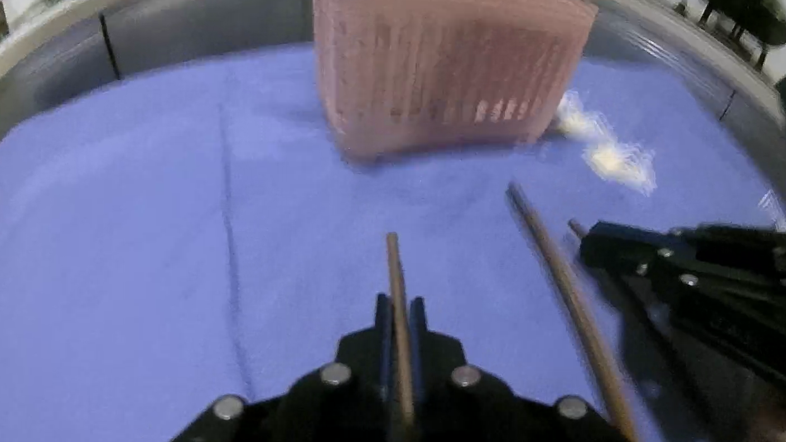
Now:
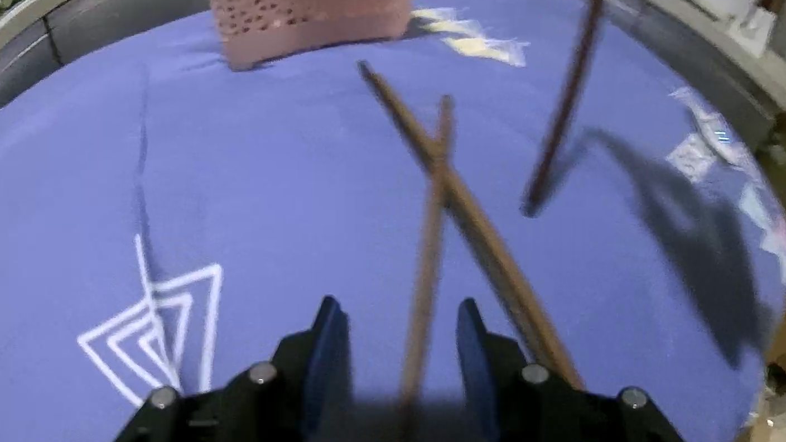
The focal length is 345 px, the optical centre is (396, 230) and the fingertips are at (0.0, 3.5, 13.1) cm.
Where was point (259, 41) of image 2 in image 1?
[379, 130]
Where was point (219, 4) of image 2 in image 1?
[338, 73]
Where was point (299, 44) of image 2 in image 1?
[423, 139]
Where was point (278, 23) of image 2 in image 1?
[405, 110]
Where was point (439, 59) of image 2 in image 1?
[580, 184]
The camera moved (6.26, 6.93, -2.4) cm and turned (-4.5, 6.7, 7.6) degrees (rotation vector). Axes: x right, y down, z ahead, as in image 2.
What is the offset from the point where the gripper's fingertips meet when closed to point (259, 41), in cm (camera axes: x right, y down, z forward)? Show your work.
Match in image 1: (379, 130)
Lens distortion: too large to triangulate
Depth by eye ≈ 20.1 cm
Right of the camera ≈ -9.6 cm
Down from the camera ≈ -13.3 cm
Offset = (right, down, depth) - fingertips = (-9.6, -13.3, 20.1) - (0.0, 3.5, 13.1) = (-9.6, -16.8, 7.0) cm
If I closed now, would that point be between the fingertips? no
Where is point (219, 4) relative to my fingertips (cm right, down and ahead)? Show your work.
Match in image 1: (338, 73)
Lens distortion: too large to triangulate
Depth by eye ≈ 16.2 cm
Right of the camera ≈ -11.3 cm
Down from the camera ≈ -14.4 cm
Offset = (right, down, depth) - fingertips = (-11.3, -14.4, 16.2) - (0.0, 3.5, 13.1) = (-11.3, -17.9, 3.1) cm
If I closed now, would that point be between the fingertips? no
